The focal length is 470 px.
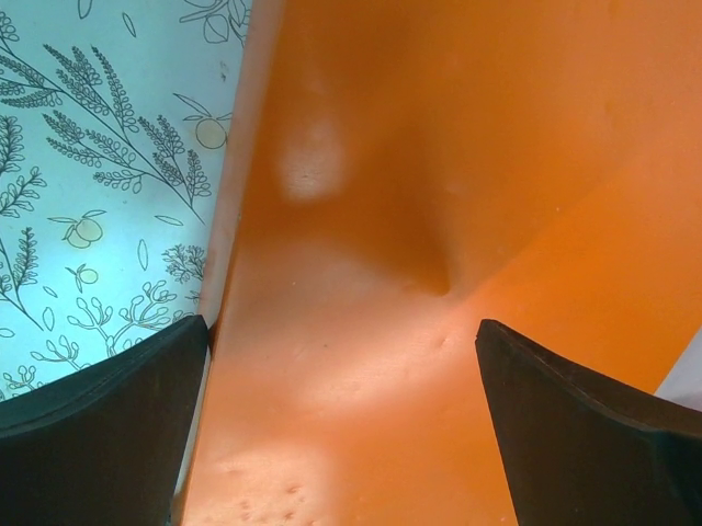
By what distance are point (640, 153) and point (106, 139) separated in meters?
0.180

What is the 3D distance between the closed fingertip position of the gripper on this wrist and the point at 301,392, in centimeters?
3.0

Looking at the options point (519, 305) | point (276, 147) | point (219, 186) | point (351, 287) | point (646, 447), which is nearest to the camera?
point (646, 447)

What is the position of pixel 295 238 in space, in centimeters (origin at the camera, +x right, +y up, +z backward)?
(-1.6, 0.7, -13.4)

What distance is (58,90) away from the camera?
0.157m

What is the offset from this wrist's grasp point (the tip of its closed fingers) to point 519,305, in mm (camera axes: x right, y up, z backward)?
(61, 5, -17)

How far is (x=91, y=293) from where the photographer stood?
0.632 ft

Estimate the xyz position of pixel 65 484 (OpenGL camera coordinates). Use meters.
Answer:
(-0.045, -0.035, -0.073)

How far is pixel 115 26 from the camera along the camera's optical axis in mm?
153

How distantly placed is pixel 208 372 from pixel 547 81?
132mm

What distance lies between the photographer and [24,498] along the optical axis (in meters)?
0.063

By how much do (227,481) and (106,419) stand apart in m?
0.102

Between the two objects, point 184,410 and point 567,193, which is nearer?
point 184,410

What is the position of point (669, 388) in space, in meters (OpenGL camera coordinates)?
(0.254, -0.100, -0.371)

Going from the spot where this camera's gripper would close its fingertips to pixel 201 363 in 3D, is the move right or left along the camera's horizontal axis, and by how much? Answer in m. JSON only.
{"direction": "left", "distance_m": 0.043}

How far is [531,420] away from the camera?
0.106 m

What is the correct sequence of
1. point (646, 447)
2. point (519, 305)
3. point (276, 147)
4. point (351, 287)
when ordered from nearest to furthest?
1. point (646, 447)
2. point (276, 147)
3. point (351, 287)
4. point (519, 305)

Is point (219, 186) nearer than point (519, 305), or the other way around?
point (519, 305)

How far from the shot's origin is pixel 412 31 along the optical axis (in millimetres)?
116

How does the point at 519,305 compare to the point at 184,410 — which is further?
the point at 519,305

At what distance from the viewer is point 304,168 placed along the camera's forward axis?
125mm

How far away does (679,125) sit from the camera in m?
0.147

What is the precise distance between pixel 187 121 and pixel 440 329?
0.389ft

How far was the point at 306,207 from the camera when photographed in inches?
5.15

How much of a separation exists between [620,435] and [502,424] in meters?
0.055

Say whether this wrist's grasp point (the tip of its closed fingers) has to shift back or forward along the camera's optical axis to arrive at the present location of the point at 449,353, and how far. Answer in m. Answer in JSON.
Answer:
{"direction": "forward", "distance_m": 0.019}
